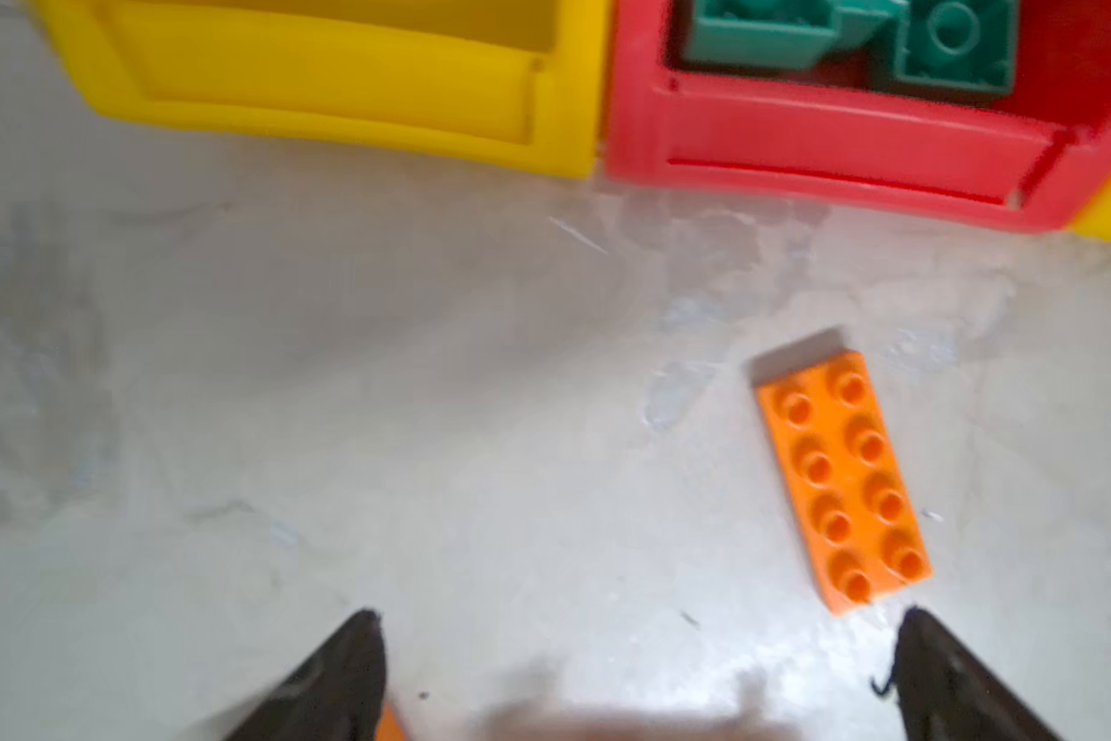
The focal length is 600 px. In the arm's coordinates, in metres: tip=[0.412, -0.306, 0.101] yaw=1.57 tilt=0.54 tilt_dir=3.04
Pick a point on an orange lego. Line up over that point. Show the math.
Orange lego: pixel (819, 405)
Where the gripper would land: (615, 497)
Gap right in the image ≈ 0.058 m
Gap up in the image ≈ 0.026 m
Image right, in the arm's axes = (cos(yaw), sin(yaw)) = (cos(1.57), sin(1.57)) = (0.001, 1.000)
Image up, in the arm's axes = (-sin(yaw), cos(yaw)) = (-1.000, 0.001)
Move = gap right × image right + gap up × image up = 0.058 × (0.001, 1.000) + 0.026 × (-1.000, 0.001) = (-0.026, 0.058) m
Target = tip + move = (0.412, -0.306) + (-0.026, 0.058) = (0.386, -0.248) m
Distance to move = √((-0.026)² + 0.058²) = 0.064 m
Already lined up (within 0.02 m)? 0.064 ≥ 0.02, so no
